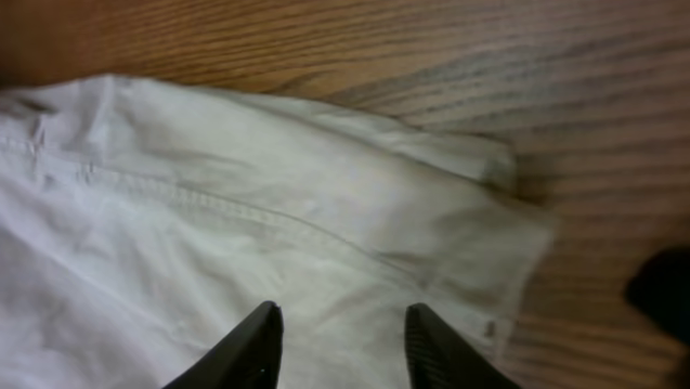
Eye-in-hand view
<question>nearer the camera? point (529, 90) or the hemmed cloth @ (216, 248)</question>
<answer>point (529, 90)</answer>
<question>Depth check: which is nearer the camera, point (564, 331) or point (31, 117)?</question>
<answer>point (564, 331)</answer>
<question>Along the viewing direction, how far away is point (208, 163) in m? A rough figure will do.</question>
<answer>about 0.22 meters</answer>
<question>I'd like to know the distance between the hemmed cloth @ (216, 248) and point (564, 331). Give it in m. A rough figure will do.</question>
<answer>about 0.19 meters</answer>
